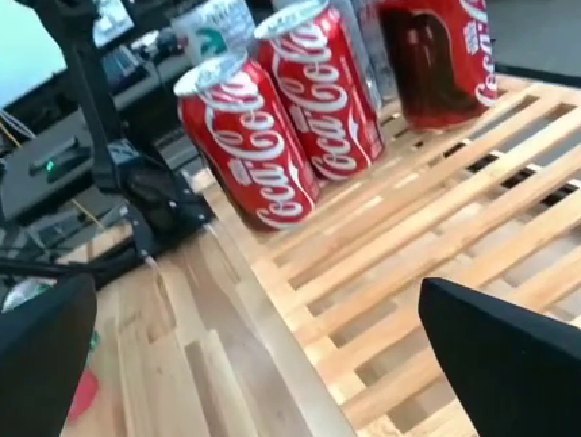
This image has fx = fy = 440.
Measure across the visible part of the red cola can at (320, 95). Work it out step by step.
True span ≈ 12.9 cm
Edge pixels: (288, 5), (349, 176)
Apparent span = sqrt((349 - 288)^2 + (176 - 5)^2) = 182 px
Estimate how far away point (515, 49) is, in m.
2.214
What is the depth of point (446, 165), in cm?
29.8
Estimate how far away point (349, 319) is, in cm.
24.3
